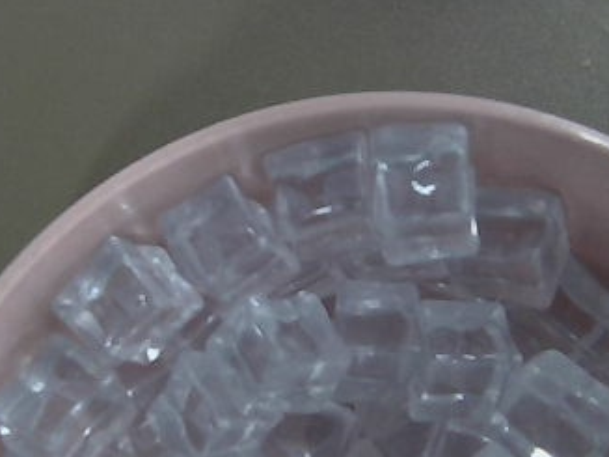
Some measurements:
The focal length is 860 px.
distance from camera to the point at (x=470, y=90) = 28.1 centimetres
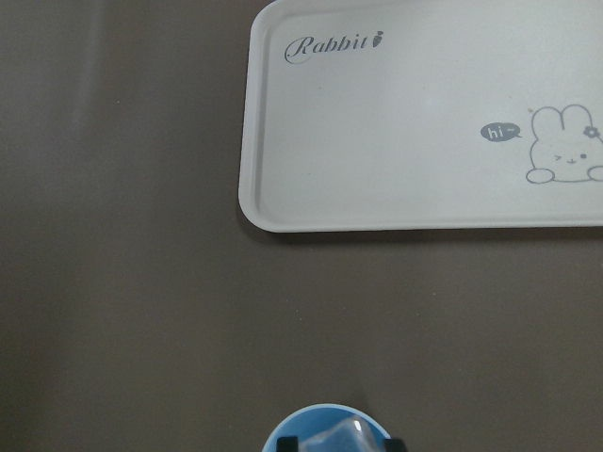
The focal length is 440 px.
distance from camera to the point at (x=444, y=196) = 32.8 centimetres
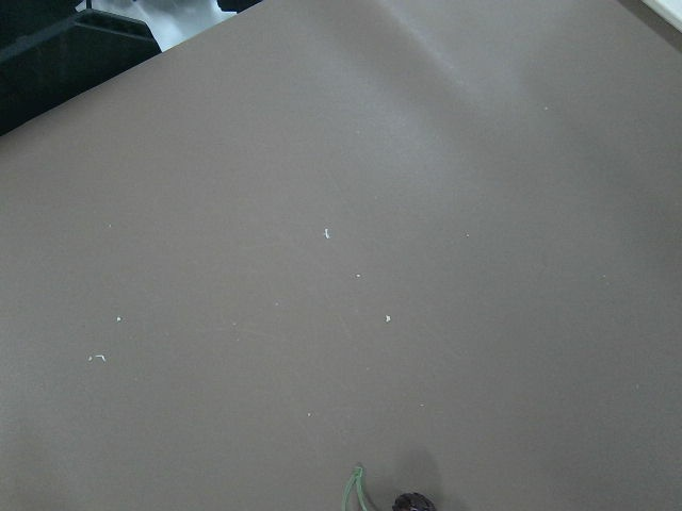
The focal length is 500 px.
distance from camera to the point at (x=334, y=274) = 33.0 centimetres
